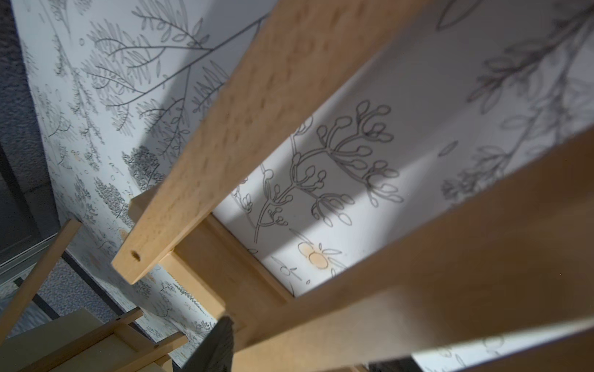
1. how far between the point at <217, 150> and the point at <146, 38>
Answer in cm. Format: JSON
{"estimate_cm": 7.9}
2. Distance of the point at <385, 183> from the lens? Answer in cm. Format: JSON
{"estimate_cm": 8.3}
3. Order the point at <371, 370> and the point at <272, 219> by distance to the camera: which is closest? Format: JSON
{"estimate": "point at <371, 370>"}
